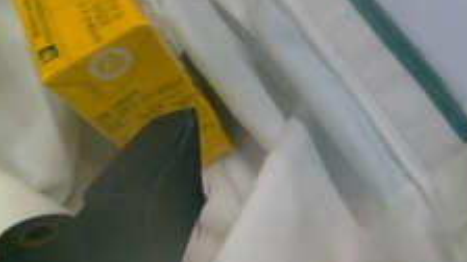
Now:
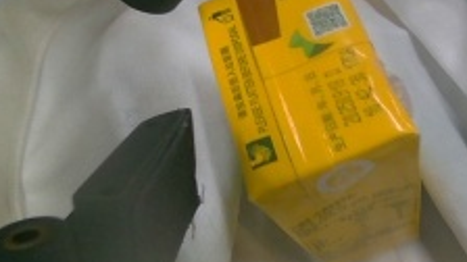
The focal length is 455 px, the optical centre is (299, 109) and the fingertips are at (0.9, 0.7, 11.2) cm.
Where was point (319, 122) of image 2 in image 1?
[86, 29]
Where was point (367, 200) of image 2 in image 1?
[154, 97]
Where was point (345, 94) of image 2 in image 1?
[102, 9]
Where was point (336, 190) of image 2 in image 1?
[112, 78]
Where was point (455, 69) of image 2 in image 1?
[241, 17]
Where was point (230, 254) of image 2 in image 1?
[72, 171]
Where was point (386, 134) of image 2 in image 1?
[128, 26]
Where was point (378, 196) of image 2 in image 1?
[161, 93]
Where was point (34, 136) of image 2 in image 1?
out of view
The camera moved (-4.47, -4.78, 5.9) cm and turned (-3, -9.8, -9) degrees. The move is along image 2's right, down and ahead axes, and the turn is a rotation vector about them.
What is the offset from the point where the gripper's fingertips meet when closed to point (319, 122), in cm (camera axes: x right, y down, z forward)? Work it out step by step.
Same point in image 1: (86, 29)
Lens distortion: small
With the camera's turn undone = (86, 29) rotated by (3, 9.8, 9) degrees = (188, -15)
Disparity in y = -15 - 122 = -137 px
Pixels from centre = -15 - 109 = -124 px
Depth = (focal length * move down - pixels from centre * move ahead) / disparity = (455 * (-4.78) - (-124) * 5.9) / (-137) = (-2174.9 - (-731.6)) / (-137) = -1443.3 / (-137) = 10.5 cm
Right of the camera = (x - centre x) * depth / focal length = (319 - 299) * 10.5 / 455 = 0.5 cm
Down from the camera = (y - centre y) * depth / focal length = (122 - 109) * 10.5 / 455 = 0.3 cm
Offset = (right, down, depth) - fingertips = (0.5, 0.3, 10.5) - (0.9, 0.7, 11.2) = (-0.4, -0.4, -0.7) cm
Would closing now pinch that exact spot? yes
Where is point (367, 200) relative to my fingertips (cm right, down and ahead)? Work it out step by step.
Same point in image 1: (154, 97)
Lens distortion: small
With the camera's turn undone = (154, 97) rotated by (3, 9.8, 9) degrees = (241, 58)
Disparity in y = 58 - 200 = -142 px
Pixels from centre = 58 - 109 = -51 px
Depth = (focal length * move down - pixels from centre * move ahead) / disparity = (455 * (-4.78) - (-51) * 5.9) / (-142) = (-2174.9 - (-300.9)) / (-142) = -1874 / (-142) = 13.2 cm
Right of the camera = (x - centre x) * depth / focal length = (367 - 299) * 13.2 / 455 = 2.0 cm
Down from the camera = (y - centre y) * depth / focal length = (200 - 109) * 13.2 / 455 = 2.6 cm
Offset = (right, down, depth) - fingertips = (2.0, 2.6, 13.2) - (0.9, 0.7, 11.2) = (1.1, 1.9, 2.0) cm
Would closing now pinch that exact spot? no
